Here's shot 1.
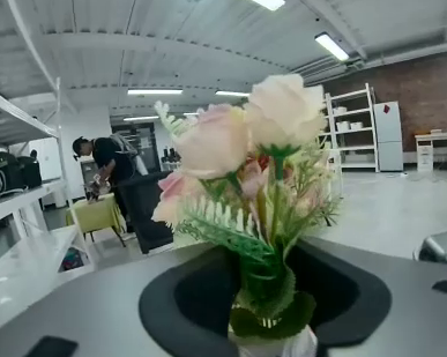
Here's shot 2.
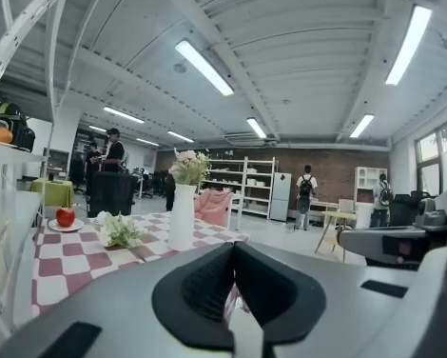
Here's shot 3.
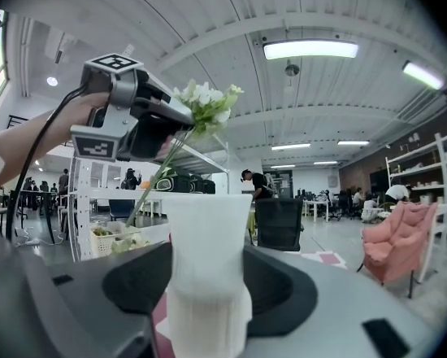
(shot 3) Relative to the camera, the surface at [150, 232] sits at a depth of 1.0 m.
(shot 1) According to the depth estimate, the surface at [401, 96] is 2.4 m from the camera.
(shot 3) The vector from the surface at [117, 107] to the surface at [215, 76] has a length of 2.3 m.
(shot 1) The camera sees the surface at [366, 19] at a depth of 1.5 m.
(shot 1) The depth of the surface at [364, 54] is 2.5 m.
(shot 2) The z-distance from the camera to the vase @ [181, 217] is 0.5 m.
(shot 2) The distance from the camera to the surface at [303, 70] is 1.7 m.
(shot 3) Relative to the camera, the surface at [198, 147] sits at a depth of 2.1 m.
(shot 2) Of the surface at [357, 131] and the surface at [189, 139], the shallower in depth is the surface at [357, 131].
